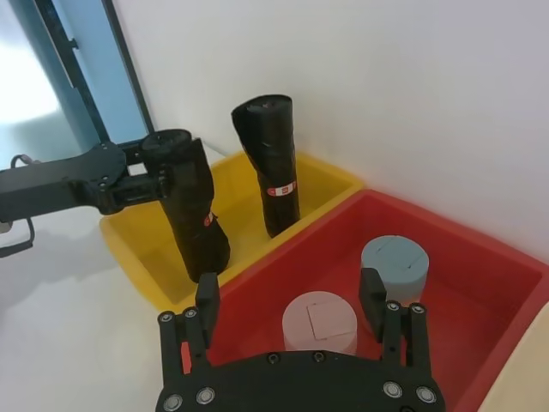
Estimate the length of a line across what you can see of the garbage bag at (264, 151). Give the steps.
Physical size ~ 15.8 cm
Edge pixels: (261, 96), (270, 235)
Size in the image = sqrt((270 - 261)**2 + (235 - 96)**2) = 139 px
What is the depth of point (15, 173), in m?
0.277
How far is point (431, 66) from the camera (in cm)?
26.6
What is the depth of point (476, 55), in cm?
23.8
